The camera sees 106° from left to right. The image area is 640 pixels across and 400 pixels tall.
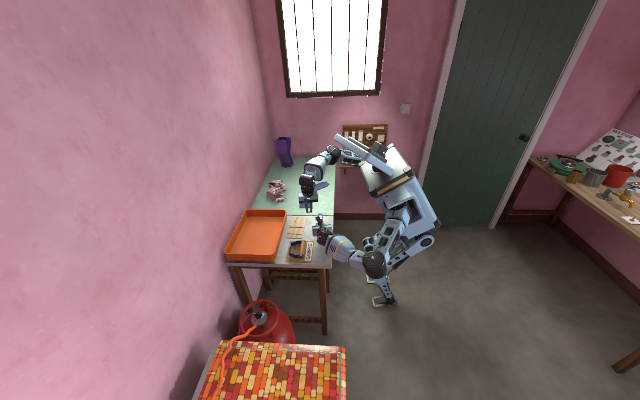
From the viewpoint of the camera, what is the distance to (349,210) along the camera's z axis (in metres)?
2.756

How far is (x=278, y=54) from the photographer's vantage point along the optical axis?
191.1 cm

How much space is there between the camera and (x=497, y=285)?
205.6 centimetres

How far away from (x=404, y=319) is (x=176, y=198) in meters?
1.760

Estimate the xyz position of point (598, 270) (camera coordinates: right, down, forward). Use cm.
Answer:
(244.2, 61.8, 213.4)

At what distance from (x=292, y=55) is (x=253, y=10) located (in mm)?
390

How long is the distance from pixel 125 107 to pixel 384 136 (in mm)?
1898

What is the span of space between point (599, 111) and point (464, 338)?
2133 mm

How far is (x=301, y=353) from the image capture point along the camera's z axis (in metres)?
1.015

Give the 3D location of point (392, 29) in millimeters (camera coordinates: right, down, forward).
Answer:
(527, -1239, 1768)

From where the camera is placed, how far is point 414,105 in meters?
2.059

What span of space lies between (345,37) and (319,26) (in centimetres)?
21.3

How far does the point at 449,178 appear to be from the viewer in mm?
2317

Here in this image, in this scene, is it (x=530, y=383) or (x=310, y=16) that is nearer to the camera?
(x=530, y=383)

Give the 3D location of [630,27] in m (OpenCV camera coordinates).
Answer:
(2.130, -1.183, 1.669)

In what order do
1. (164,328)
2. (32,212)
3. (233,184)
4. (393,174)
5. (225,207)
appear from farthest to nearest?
(233,184)
(225,207)
(393,174)
(164,328)
(32,212)

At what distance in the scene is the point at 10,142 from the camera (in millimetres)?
483

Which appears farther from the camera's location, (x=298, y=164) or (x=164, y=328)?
(x=298, y=164)

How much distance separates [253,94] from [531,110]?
217.3cm

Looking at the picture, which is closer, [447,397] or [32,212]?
[32,212]

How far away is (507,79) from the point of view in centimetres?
180.9

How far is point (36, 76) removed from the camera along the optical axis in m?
0.523

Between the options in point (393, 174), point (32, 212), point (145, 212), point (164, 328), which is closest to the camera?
point (32, 212)
